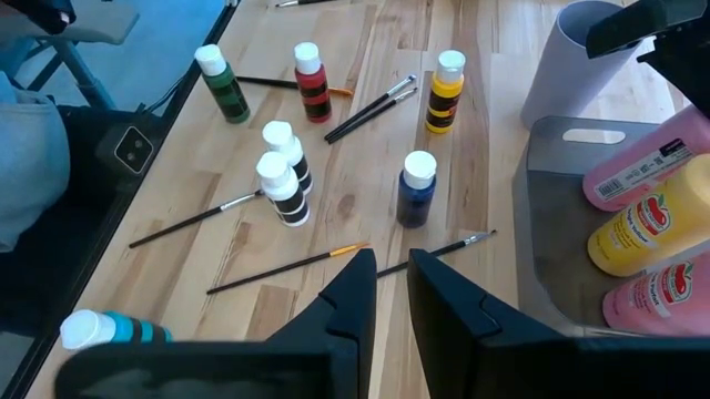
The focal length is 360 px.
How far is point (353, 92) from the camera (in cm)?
47.2
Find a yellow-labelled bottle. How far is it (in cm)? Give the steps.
Pixel: (659, 227)
Opposite edges: (644, 198), (682, 251)
Size in the image = sqrt((682 - 644)^2 + (251 - 198)^2) = 65 px
Real size ≈ 4.8 cm
Distance from the camera = focal length * real size / size in the image = 360 * 4.8 / 65 = 26.6 cm
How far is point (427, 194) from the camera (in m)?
0.320
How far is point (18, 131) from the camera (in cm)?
59.2
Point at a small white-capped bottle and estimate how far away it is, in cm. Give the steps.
Pixel: (280, 184)
Opposite edges: (266, 196), (298, 182)
Size in the image = sqrt((298 - 266)^2 + (196 - 182)^2) = 35 px
Real size ≈ 3.1 cm
Distance from the camera = focal length * real size / size in the image = 360 * 3.1 / 35 = 31.9 cm
